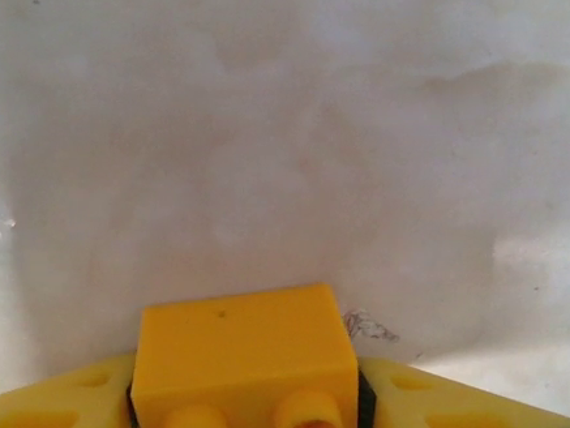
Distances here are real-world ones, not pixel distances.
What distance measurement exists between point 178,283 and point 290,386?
0.025 meters

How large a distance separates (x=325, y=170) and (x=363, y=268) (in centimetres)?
2.0

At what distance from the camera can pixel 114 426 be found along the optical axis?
2.65 inches

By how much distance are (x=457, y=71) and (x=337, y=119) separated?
18mm

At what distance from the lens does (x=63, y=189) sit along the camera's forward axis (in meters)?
0.073

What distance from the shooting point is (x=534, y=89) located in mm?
78

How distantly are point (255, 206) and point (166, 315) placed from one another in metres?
0.023

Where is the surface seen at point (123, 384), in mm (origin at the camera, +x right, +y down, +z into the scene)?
(-24, 26, 76)

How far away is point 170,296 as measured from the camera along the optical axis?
0.086m

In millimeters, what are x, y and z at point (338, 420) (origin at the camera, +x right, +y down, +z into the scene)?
(8, 29, 75)

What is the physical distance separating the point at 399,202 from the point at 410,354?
34mm

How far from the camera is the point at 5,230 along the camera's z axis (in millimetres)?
75

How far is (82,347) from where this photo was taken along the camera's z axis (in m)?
0.088

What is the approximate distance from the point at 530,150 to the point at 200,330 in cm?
5.9

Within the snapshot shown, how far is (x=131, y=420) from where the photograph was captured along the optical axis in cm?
7.5

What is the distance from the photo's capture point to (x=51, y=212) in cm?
7.5

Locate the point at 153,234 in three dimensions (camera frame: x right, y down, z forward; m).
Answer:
(-0.021, 0.003, 0.079)

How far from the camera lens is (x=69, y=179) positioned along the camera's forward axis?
0.073 m
